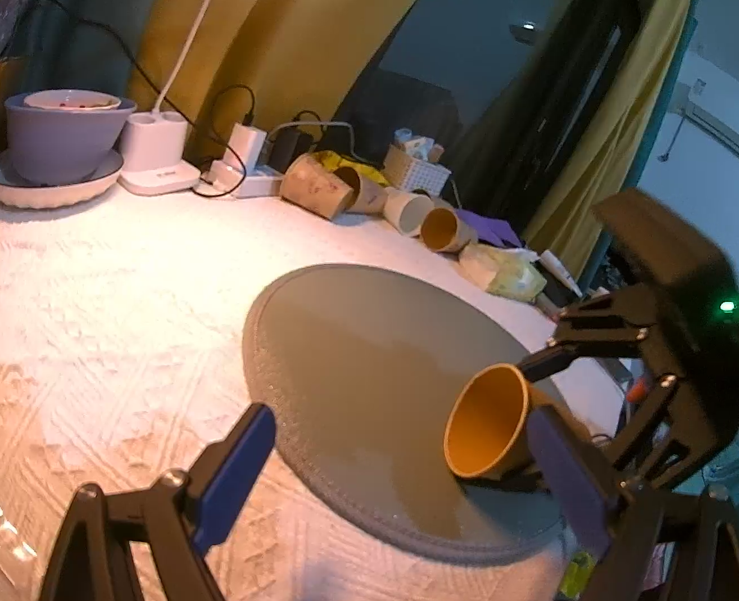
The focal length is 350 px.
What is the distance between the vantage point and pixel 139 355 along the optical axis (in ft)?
0.525

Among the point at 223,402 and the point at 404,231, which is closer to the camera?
the point at 223,402

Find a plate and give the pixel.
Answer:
(55, 194)

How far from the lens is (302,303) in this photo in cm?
27.2

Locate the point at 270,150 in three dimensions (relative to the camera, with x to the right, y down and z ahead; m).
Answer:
(-0.150, -0.222, 0.465)

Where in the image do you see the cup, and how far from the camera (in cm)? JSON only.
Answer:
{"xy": [489, 421], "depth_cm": 19.9}

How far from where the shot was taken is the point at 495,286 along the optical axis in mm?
480

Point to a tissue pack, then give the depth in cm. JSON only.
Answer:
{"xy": [507, 273], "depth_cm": 47.5}

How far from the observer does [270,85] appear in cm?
40.2

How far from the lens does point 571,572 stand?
0.454ft

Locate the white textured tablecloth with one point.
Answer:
(93, 301)

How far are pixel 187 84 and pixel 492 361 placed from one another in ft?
1.572

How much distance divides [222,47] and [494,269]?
0.479m

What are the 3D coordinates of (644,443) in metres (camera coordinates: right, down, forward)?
(0.134, 0.069, 0.117)

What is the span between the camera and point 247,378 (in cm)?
18.6

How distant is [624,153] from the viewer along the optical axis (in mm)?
961

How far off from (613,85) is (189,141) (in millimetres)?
1337

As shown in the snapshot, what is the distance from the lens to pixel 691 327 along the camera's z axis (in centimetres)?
9.1

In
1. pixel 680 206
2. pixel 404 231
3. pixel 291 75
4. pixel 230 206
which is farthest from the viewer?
pixel 680 206

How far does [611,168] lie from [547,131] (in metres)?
0.291

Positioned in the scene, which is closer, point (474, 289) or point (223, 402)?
point (223, 402)
